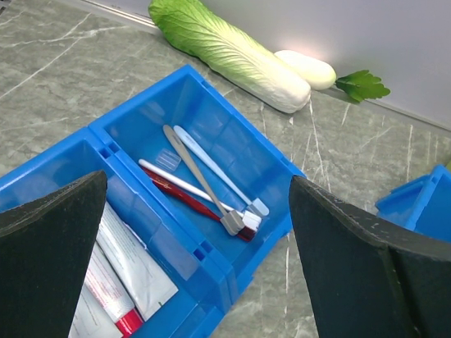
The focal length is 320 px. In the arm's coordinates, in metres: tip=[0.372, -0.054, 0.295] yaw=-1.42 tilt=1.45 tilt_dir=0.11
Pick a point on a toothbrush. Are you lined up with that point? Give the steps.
Toothbrush: at (255, 206)
Where the gripper would land, going straight down: (132, 274)
Offset right in the picture ~ 0.151 m
Offset up in the picture ~ 0.096 m
Picture right, in the arm's axes = (cos(yaw), sin(yaw)) = (cos(-1.42), sin(-1.42)) = (0.150, -0.989)
Picture up, in the arm's axes = (-sin(yaw), cos(yaw)) = (0.989, 0.150)
Move = offset right * picture right + offset up * picture up = 0.151 * (0.150, -0.989) + 0.096 * (0.989, 0.150) = (0.118, -0.135) m
Goal = tip + move = (0.372, -0.054) + (0.118, -0.135) = (0.490, -0.189) m
Distance to move = sqrt(0.118**2 + (-0.135)**2) = 0.179 m
Lined up (within 0.02 m)? 0.179 >= 0.02, so no
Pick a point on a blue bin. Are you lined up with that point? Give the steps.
Blue bin: at (184, 100)
Where the gripper would land, going straight down: (132, 274)
Offset right in the picture ~ 0.034 m
Offset up in the picture ~ 0.215 m
Picture right, in the arm's axes = (cos(yaw), sin(yaw)) = (cos(-1.42), sin(-1.42)) = (0.150, -0.989)
Picture up, in the arm's axes = (-sin(yaw), cos(yaw)) = (0.989, 0.150)
Move = offset right * picture right + offset up * picture up = 0.034 * (0.150, -0.989) + 0.215 * (0.989, 0.150) = (0.218, -0.001) m
Goal = tip + move = (0.372, -0.054) + (0.218, -0.001) = (0.590, -0.055) m
Distance to move = sqrt(0.218**2 + (-0.001)**2) = 0.218 m
Lined up (within 0.02 m)? 0.218 >= 0.02, so no
